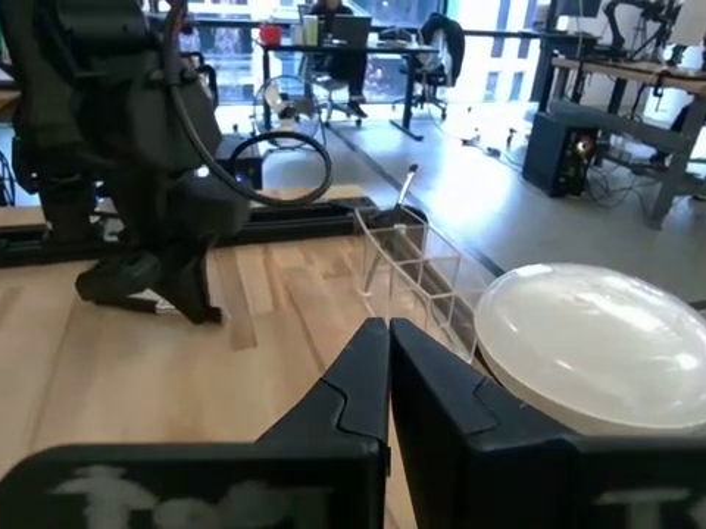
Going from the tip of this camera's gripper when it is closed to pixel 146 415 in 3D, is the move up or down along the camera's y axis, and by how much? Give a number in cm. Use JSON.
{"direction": "down", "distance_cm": 9.3}

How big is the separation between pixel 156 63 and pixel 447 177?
3.276 m

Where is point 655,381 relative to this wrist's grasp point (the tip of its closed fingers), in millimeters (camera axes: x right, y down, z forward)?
(92, 22, 51)

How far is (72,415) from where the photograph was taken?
34.7cm

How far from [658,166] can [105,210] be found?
3325 millimetres

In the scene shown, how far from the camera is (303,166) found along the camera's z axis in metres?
3.290

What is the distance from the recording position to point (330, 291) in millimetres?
512

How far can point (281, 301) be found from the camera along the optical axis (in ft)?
1.608

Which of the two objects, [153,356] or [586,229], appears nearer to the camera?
[153,356]

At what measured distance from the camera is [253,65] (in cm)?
381.6

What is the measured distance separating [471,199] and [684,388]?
10.001ft

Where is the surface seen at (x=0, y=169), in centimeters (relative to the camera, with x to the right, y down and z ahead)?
(-108.9, -29.3, 145.9)

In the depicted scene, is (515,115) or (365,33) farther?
(515,115)

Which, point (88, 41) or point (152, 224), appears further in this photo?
point (152, 224)

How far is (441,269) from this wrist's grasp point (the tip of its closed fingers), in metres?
0.417

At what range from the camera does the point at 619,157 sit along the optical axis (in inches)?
127.41

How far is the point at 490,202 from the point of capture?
120.72 inches

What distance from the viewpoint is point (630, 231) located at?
2.769m

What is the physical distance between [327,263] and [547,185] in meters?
2.978

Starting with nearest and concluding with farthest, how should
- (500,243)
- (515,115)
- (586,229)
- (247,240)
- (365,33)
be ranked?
1. (247,240)
2. (500,243)
3. (586,229)
4. (365,33)
5. (515,115)

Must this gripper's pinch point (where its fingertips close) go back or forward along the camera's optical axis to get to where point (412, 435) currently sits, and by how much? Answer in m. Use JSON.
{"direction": "back", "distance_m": 0.024}

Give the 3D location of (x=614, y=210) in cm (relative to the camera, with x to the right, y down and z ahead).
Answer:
(166.5, -34.3, 304.3)

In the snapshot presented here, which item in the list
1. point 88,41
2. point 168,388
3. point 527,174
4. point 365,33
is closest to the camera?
point 88,41

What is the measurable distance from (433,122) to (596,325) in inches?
192.61

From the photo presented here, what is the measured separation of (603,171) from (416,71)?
2031 mm

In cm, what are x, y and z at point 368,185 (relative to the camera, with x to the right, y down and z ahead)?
(10.1, -51.7, 314.5)

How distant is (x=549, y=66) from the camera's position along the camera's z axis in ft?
11.840
